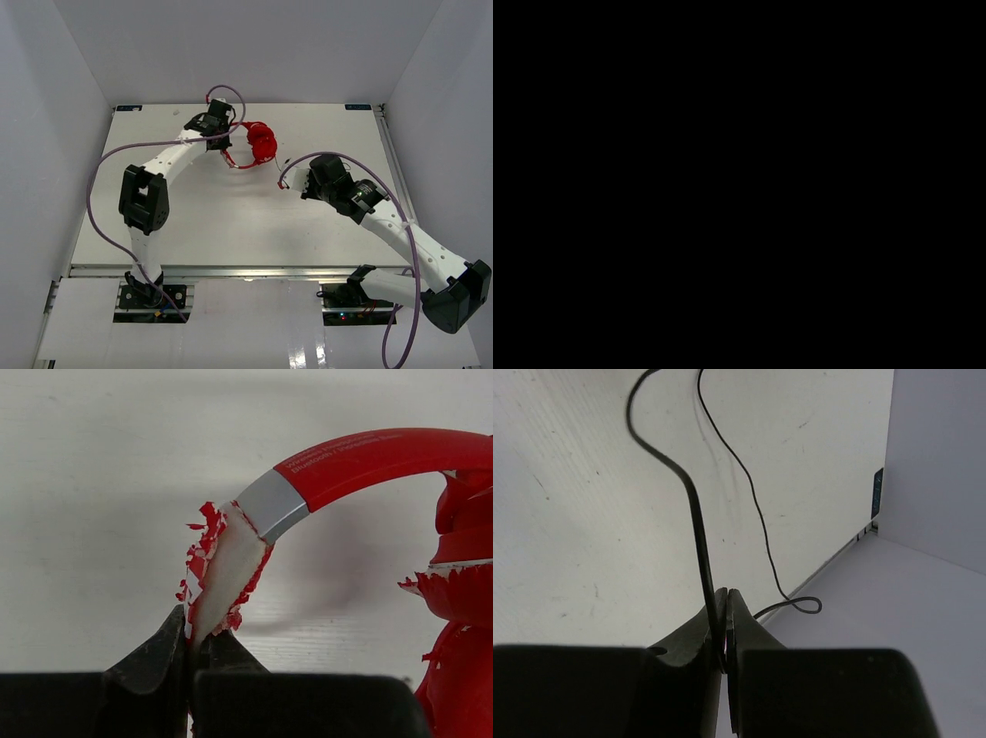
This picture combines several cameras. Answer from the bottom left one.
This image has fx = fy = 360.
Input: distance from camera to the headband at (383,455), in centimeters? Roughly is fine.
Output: 9 centimeters
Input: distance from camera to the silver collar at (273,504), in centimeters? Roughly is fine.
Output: 9 centimeters
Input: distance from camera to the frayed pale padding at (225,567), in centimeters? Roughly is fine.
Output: 10 centimeters
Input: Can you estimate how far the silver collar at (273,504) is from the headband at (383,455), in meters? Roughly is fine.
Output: 0.03 meters
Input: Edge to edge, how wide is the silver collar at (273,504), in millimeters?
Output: 14 millimeters
